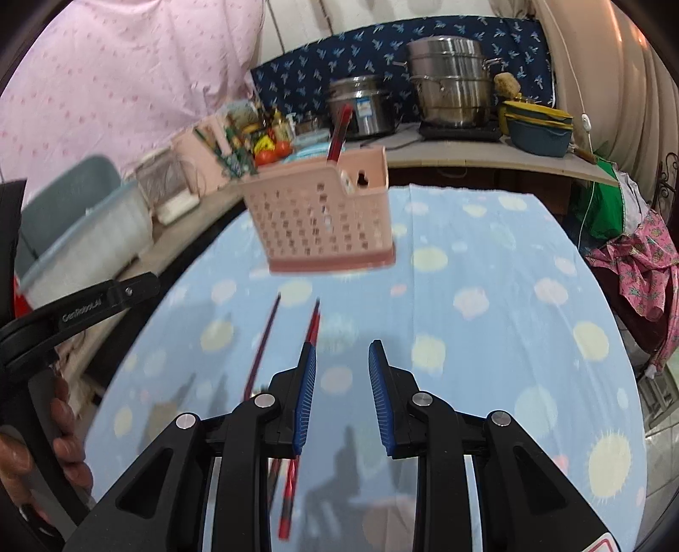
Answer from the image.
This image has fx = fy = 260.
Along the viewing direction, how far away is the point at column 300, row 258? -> Around 35.6 centimetres
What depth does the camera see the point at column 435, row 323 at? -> Around 25.7 centimetres
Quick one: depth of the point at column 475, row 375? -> Around 20.3 centimetres
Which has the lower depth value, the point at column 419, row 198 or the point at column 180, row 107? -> The point at column 419, row 198
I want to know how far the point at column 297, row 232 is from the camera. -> Around 33.0 centimetres
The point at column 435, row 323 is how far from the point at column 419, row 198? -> Around 30.6 centimetres
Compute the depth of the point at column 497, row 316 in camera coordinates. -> Around 24.2 centimetres
